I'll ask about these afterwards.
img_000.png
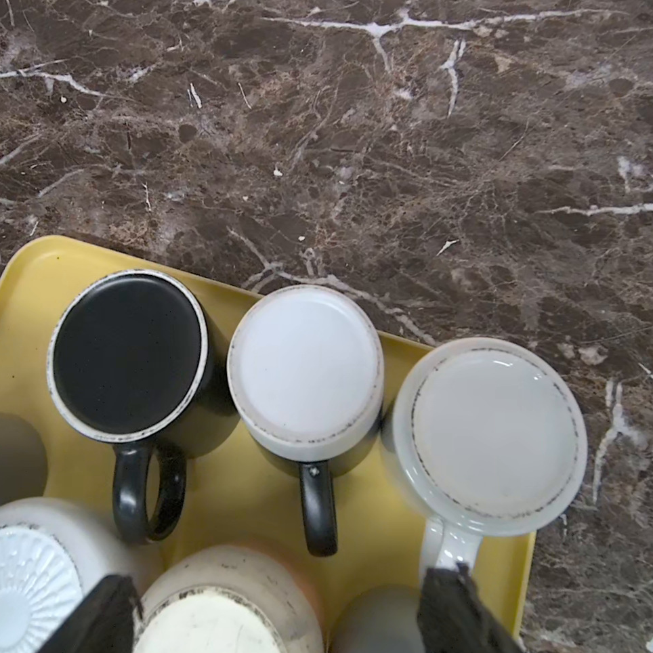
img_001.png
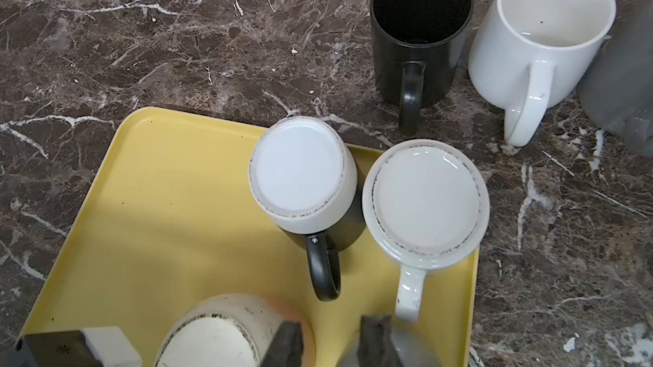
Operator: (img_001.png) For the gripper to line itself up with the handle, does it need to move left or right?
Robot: right
